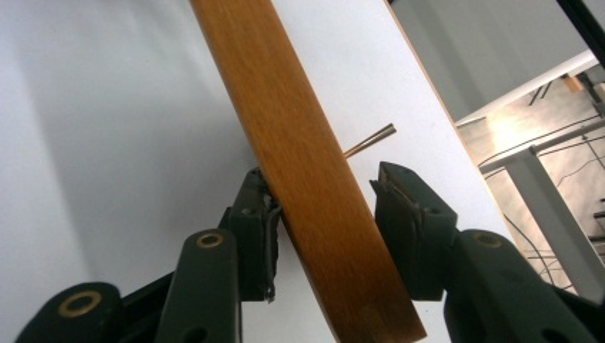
Q: The point at [590, 175] — depth? A rough figure will do. Say it as you would aloud.
A: three hundred twenty-two centimetres
Q: Estimate the true distance between the point at [591, 169] and the point at [194, 109]. A rough figure will do. Say it as you would aloud.
A: four hundred forty-three centimetres
Q: Need the farther of the point at [194, 109] and the point at [504, 56] from the camera.
A: the point at [504, 56]
Q: depth of the point at [591, 169]
A rough figure will do. Say it as you would aloud.
A: three hundred thirty centimetres
Q: Pick the nearer of the point at [266, 242] and the point at [350, 80].
A: the point at [266, 242]
Q: Report the depth value at the point at [303, 106]. A rough figure will do. Say it as you would aloud.
A: nine centimetres
